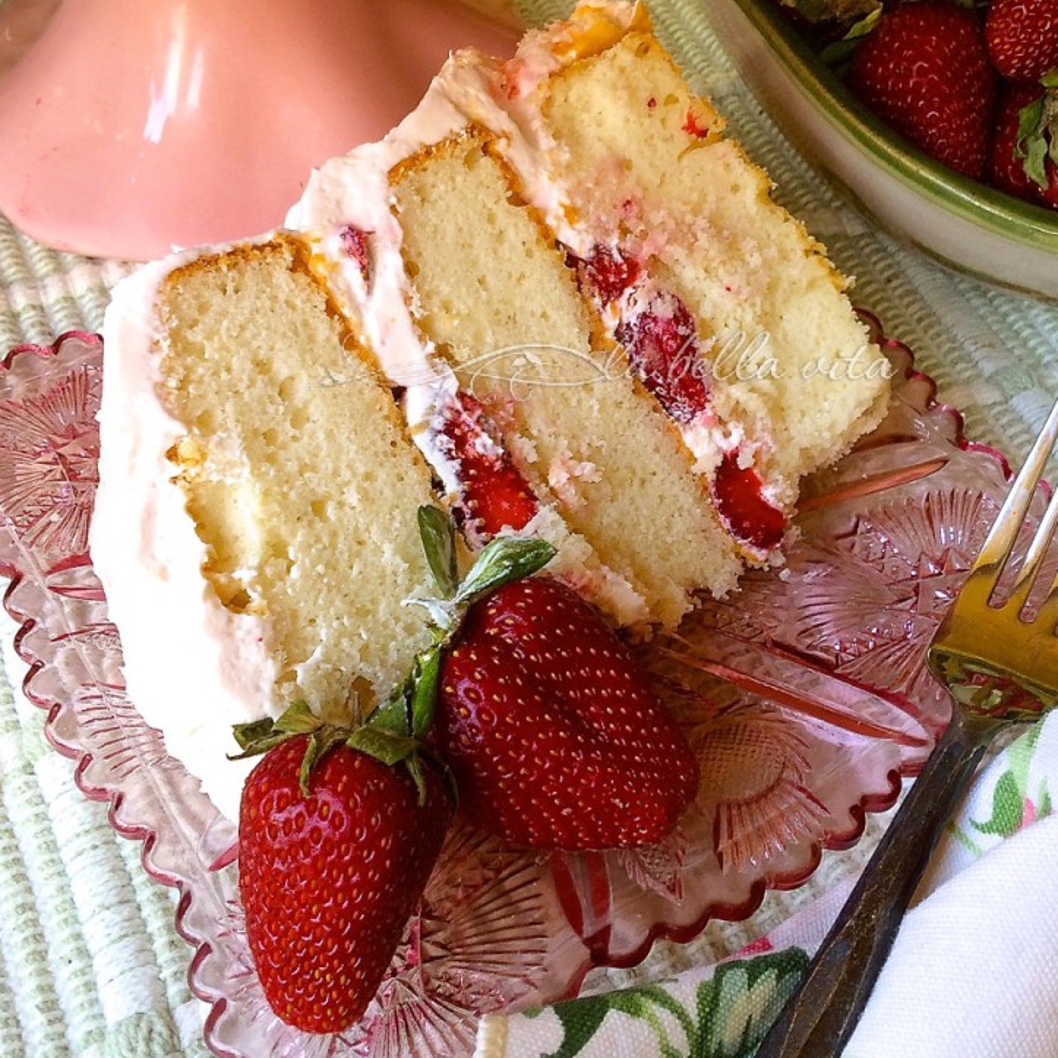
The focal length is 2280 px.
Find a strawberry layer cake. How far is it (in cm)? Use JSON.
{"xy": [464, 384], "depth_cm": 34.3}
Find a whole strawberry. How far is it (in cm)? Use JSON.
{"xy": [331, 867], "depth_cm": 29.1}
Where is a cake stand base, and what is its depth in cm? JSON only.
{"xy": [208, 78], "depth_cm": 39.0}
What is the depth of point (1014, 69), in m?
0.388
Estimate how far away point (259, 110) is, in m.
0.393
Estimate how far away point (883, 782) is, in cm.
32.6
